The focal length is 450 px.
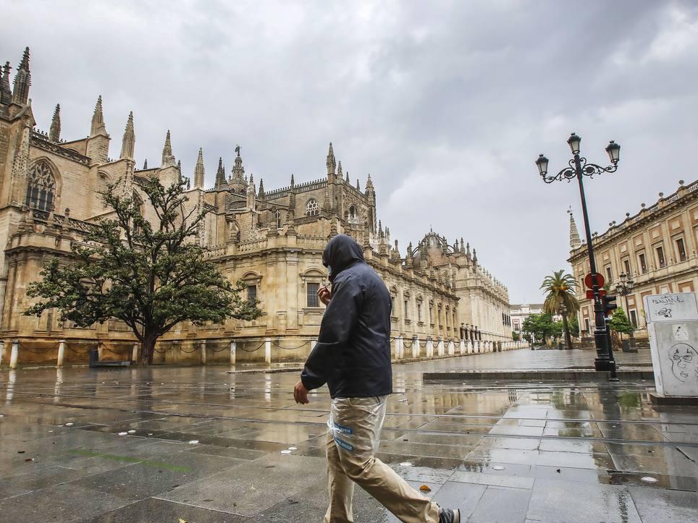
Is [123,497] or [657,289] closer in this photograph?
[123,497]

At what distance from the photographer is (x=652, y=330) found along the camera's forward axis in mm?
6736

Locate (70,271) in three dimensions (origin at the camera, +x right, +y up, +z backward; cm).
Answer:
(-1300, -49, -2036)

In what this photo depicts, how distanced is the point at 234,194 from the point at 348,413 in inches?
1985

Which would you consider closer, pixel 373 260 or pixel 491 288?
pixel 373 260

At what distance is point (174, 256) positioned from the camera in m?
22.1

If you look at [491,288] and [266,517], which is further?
[491,288]

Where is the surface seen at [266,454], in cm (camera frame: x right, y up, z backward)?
(-80, -185, -420)

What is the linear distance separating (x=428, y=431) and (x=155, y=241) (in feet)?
68.5

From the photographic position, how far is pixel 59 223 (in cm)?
2790

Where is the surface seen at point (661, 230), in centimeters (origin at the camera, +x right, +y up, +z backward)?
(2505, 247, -3657)

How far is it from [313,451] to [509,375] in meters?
8.72

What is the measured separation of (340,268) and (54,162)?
3599 centimetres

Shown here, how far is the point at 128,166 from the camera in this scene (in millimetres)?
32936

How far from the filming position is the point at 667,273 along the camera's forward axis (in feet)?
117

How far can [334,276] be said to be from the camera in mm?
2663

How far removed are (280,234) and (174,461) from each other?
24697 mm

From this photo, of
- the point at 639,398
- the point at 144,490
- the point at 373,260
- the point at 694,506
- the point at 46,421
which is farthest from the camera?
the point at 373,260

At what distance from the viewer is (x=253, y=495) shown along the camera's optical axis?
304 cm

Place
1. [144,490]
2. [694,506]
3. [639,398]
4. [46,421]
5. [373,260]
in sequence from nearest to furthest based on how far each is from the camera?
[694,506], [144,490], [46,421], [639,398], [373,260]

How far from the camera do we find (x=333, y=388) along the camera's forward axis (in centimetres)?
227

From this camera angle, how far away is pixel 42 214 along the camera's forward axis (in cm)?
2909

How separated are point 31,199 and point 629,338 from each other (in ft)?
143
